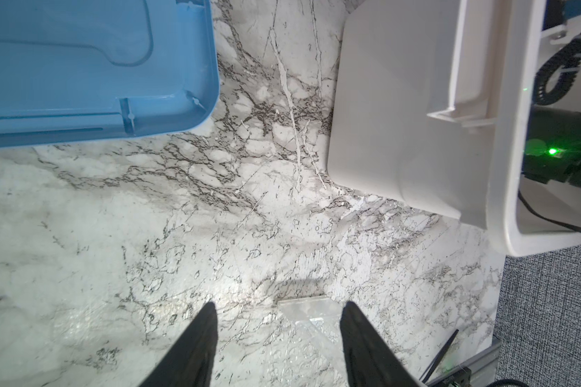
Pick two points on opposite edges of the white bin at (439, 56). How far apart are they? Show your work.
Physical size ~ 16.1 cm
Edge pixels: (332, 130), (530, 100)
Size in the image = sqrt((530 - 332)**2 + (130 - 100)**2) = 200 px
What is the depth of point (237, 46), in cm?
21.6
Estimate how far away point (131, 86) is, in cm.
17.3
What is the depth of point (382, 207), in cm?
34.2
